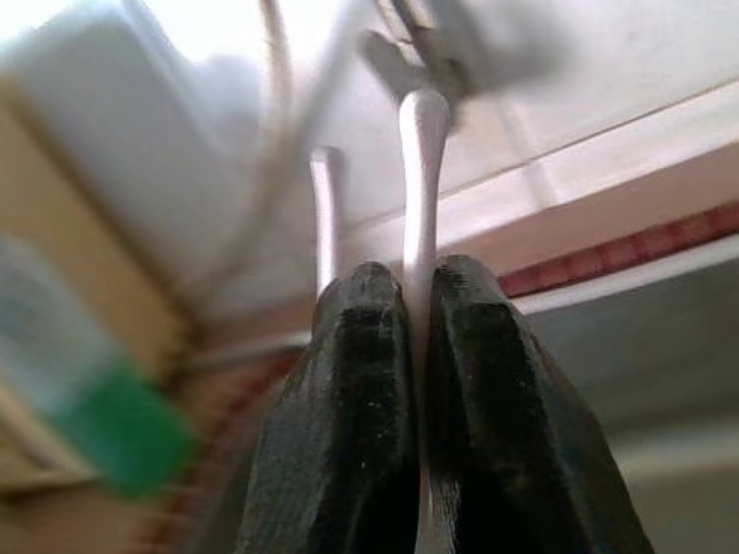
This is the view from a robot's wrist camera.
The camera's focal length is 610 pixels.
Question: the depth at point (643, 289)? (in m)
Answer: Seen from the camera, point (643, 289) lies at a depth of 0.312 meters.

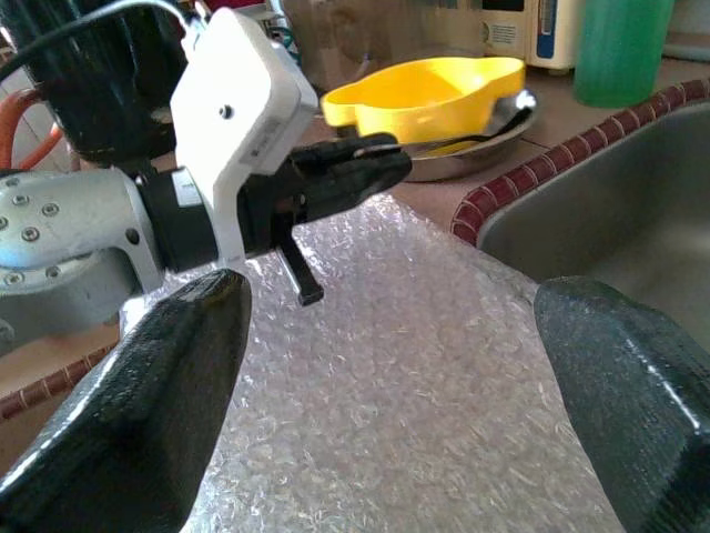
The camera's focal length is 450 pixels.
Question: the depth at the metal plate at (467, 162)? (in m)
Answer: Seen from the camera, the metal plate at (467, 162) lies at a depth of 0.311 meters.

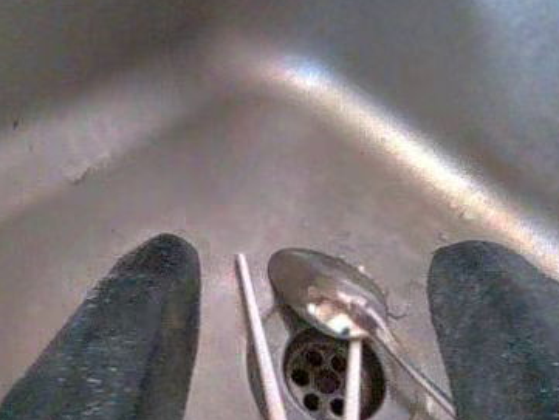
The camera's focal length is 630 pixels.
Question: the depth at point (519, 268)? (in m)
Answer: Seen from the camera, point (519, 268) lies at a depth of 0.084 meters.

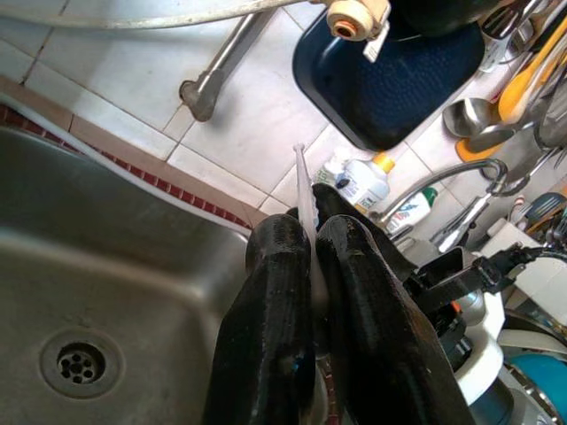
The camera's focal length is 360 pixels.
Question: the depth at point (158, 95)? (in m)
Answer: Seen from the camera, point (158, 95) lies at a depth of 0.465 meters.

